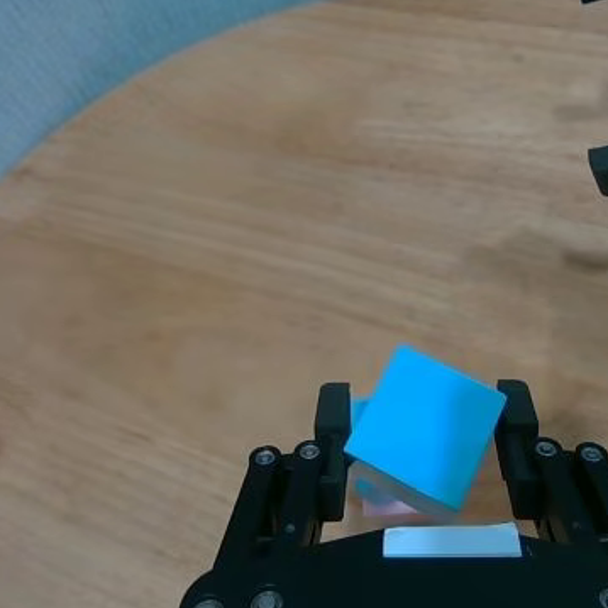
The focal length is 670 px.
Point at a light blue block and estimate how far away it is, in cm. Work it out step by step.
Position in the image: (420, 436)
Opposite edges: (395, 494), (455, 371)
Size in the image = sqrt((455 - 395)^2 + (494 - 371)^2) = 137 px
Actual size: about 3.0 cm
Distance from the camera = focal length * actual size / size in the image = 670 * 3.0 / 137 = 14.7 cm
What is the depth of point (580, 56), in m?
0.36
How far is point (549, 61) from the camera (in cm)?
36.4
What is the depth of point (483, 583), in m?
0.10
